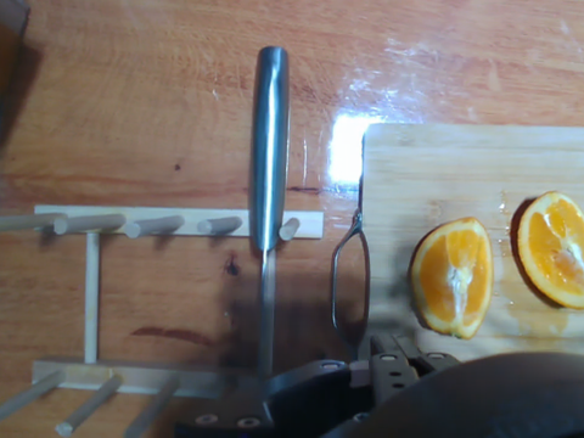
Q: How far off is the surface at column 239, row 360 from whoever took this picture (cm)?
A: About 41.7 cm
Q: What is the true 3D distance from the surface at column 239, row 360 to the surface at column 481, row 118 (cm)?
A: About 25.6 cm
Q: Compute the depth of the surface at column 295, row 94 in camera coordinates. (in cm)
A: About 41.3 cm
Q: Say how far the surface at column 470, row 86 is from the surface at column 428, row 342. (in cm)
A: About 18.9 cm
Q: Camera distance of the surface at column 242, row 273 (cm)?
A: About 41.7 cm
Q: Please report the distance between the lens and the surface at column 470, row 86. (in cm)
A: About 40.6 cm
